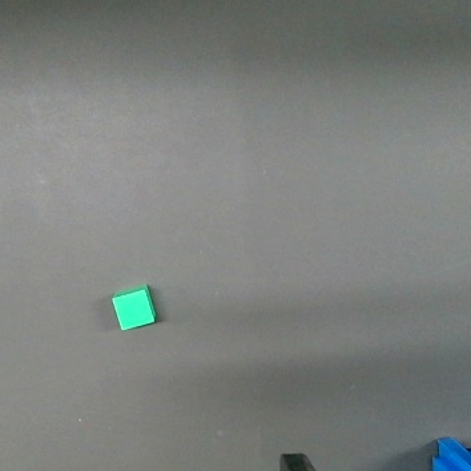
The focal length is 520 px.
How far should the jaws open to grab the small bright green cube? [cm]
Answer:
The small bright green cube is roughly 3.8 cm across.
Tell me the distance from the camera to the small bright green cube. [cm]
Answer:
In camera coordinates, the small bright green cube has a depth of 52.9 cm.
